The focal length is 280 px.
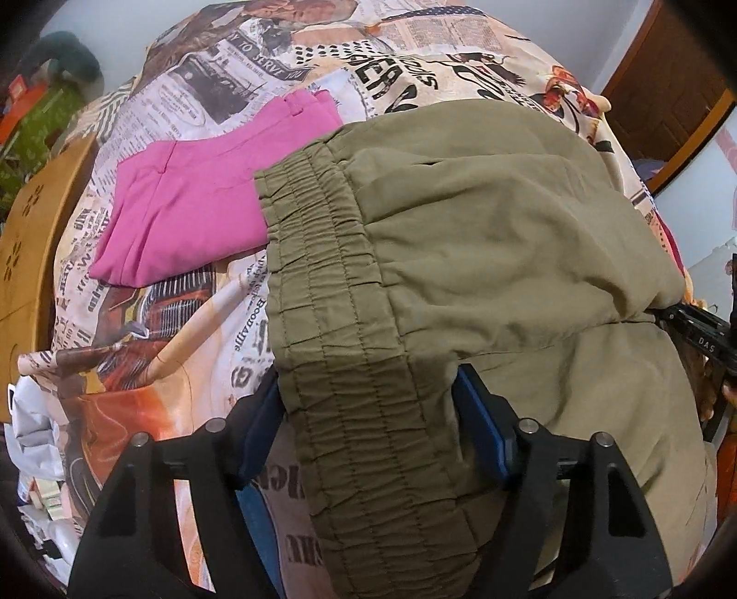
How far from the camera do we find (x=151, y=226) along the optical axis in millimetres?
178

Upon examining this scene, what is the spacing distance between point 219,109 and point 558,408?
0.429 metres

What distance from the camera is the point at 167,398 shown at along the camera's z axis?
0.152 m

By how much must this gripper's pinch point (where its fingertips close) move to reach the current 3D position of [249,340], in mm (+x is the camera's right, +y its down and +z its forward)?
(-71, -9, 26)

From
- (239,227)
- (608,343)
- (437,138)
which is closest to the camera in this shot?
(608,343)

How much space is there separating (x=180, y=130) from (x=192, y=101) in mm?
56

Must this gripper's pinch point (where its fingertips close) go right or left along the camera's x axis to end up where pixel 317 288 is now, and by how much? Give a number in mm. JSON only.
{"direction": "left", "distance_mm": 21}

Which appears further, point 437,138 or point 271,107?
point 271,107

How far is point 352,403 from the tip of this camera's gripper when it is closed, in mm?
36

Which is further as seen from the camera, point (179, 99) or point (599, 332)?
point (179, 99)

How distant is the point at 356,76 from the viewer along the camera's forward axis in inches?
8.99

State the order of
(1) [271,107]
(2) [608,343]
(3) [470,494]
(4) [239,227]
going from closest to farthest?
1. (3) [470,494]
2. (2) [608,343]
3. (4) [239,227]
4. (1) [271,107]

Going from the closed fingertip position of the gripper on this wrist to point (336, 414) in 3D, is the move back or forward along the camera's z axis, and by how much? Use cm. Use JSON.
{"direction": "back", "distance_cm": 3.6}

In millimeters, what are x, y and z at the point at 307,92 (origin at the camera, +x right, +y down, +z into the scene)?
(-62, -202, 222)

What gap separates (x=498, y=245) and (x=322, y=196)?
87 millimetres

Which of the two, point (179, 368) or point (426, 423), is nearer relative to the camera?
point (426, 423)

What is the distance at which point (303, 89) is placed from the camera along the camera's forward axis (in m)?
0.224

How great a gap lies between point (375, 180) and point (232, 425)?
4.72 inches

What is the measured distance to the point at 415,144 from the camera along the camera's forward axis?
14.4 centimetres

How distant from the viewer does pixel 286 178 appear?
0.148 metres

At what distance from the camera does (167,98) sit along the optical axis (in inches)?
9.13

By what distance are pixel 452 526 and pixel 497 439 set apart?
0.044m

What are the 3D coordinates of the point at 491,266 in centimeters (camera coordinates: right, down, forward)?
(5.0, -1.3, 10.8)

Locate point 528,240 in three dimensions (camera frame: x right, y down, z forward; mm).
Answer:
(69, -25, 108)

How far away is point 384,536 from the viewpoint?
0.074 m

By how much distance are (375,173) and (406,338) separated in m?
0.083

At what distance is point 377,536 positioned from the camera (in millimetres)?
74
